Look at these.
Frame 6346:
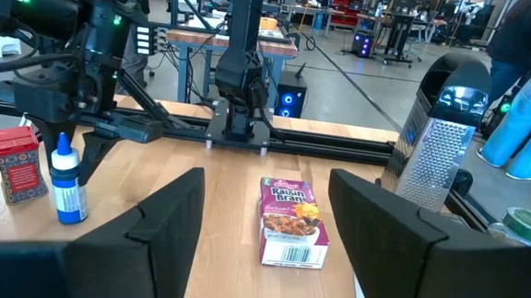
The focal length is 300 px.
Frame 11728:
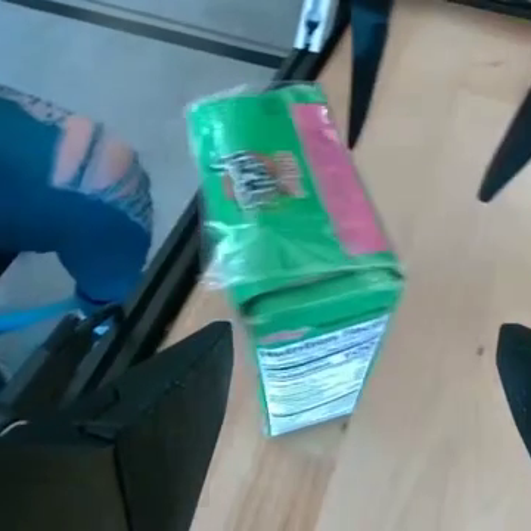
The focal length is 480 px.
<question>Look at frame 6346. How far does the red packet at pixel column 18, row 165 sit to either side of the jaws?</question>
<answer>The left/right displacement of the red packet at pixel column 18, row 165 relative to the tool tip is 29.0 cm to the left.</answer>
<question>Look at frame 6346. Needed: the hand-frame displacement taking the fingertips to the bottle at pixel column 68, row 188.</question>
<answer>The gripper-frame move from the fingertips to the bottle at pixel column 68, row 188 is 21.4 cm to the left, 13.0 cm down and 20.6 cm forward.</answer>
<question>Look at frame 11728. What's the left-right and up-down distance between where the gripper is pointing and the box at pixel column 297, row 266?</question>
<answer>Depth aside, aligning with the box at pixel column 297, row 266 needs a move of 1.7 cm to the left and 1.6 cm up.</answer>
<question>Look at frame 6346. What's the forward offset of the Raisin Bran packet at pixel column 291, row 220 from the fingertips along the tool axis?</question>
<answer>The forward distance from the fingertips along the tool axis to the Raisin Bran packet at pixel column 291, row 220 is 20.6 cm.</answer>
